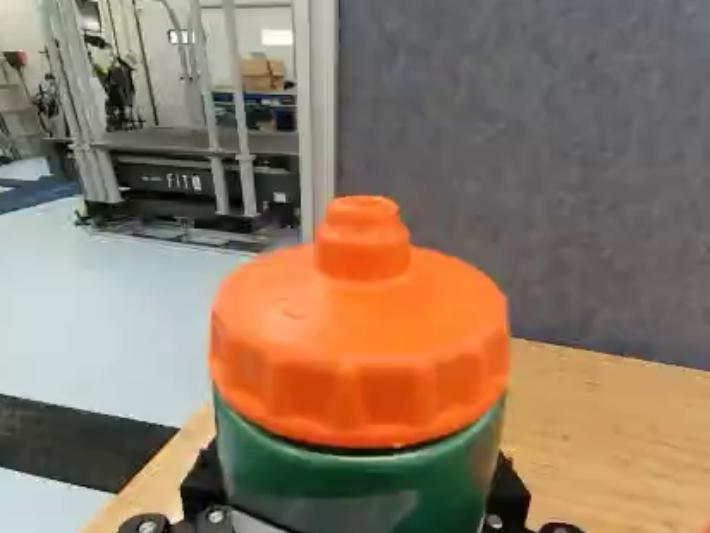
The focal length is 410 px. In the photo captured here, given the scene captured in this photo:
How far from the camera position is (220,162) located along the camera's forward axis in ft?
8.25

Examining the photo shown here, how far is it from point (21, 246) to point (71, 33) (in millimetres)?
1430

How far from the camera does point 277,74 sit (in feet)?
16.75

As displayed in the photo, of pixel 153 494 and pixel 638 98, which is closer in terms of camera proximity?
pixel 153 494

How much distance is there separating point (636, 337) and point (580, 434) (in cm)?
20.5

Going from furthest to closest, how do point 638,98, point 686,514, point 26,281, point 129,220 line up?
1. point 129,220
2. point 26,281
3. point 638,98
4. point 686,514

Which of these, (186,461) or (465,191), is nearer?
(186,461)

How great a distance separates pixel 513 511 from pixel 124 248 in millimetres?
3183

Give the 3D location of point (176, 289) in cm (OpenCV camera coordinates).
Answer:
(-98.4, 13.7, 225.8)

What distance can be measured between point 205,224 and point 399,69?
276.7 centimetres

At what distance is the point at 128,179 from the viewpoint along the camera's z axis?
280.5cm

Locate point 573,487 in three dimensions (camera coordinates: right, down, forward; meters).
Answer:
(0.178, 0.179, 0.305)

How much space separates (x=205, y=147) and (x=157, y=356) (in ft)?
4.68

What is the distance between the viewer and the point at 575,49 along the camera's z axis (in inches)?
17.34

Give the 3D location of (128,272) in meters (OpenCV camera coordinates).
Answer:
(-1.356, 0.047, 2.469)

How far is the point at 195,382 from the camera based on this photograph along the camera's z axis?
1.52 meters

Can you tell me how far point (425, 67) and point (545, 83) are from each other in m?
0.12

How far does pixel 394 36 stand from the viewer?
489mm

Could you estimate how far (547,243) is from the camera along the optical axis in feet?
1.64

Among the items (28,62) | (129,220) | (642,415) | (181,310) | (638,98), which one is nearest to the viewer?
(642,415)

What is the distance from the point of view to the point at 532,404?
400 mm

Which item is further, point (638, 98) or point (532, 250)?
point (532, 250)

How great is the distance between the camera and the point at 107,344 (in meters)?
1.75
